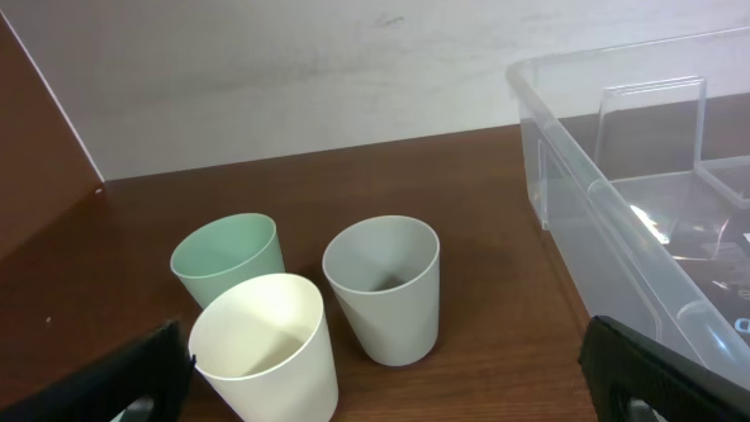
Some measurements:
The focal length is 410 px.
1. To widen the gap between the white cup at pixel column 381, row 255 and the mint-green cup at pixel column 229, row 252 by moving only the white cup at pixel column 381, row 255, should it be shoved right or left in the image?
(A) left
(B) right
B
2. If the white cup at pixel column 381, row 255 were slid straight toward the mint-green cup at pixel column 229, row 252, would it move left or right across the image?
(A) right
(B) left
B
